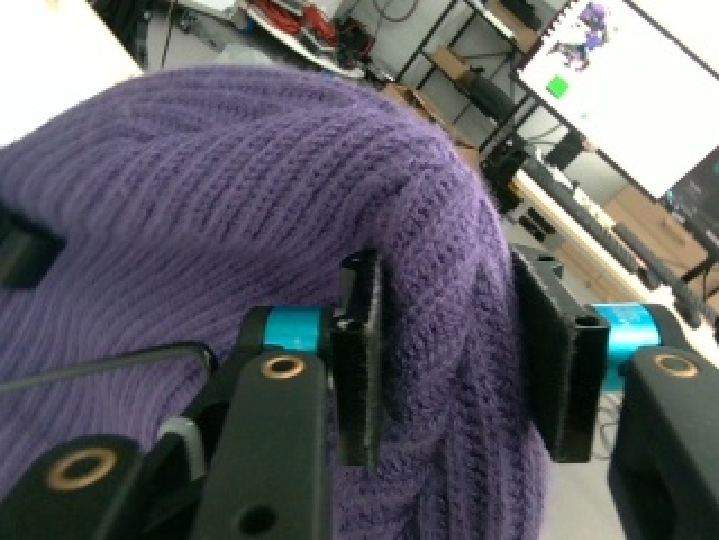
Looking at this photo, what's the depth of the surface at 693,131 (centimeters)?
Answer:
137.3
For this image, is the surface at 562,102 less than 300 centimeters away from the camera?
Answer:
Yep
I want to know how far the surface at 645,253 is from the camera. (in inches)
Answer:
61.6
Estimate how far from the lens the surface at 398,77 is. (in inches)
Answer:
123.2
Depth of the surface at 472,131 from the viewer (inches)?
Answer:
122.2
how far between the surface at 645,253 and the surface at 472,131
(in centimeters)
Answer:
176.6
